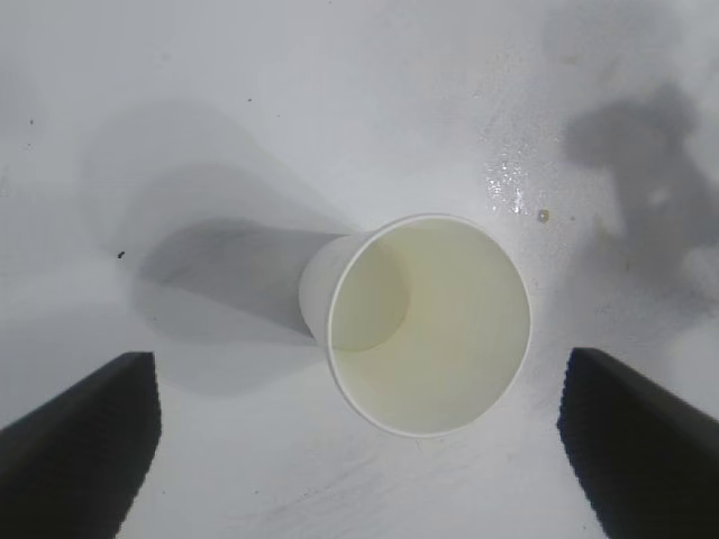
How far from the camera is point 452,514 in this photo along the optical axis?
0.886 ft

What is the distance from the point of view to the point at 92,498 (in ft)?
0.316

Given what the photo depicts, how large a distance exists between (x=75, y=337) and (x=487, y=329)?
0.145m

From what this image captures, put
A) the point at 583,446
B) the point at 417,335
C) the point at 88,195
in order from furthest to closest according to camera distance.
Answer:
the point at 417,335
the point at 88,195
the point at 583,446

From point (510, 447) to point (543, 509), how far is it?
0.128 feet

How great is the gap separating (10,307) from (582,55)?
26.3 centimetres

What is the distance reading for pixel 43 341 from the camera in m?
0.206

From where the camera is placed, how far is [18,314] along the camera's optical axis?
0.663ft

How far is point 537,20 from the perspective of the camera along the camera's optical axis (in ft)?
0.877

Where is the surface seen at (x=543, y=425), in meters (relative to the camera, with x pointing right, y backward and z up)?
(0.086, -0.285, -0.084)

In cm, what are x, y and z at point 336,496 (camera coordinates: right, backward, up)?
(-1.3, -24.9, -10.4)

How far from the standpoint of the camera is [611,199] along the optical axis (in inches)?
11.40

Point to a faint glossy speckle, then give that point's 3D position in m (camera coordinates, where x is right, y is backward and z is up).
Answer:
(508,185), at (0.065, -0.268, 0.032)

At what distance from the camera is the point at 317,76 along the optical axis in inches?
9.18

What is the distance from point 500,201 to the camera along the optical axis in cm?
26.7

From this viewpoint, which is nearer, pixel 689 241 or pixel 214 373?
pixel 214 373

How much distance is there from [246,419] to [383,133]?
0.427 feet

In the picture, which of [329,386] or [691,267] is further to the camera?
[691,267]
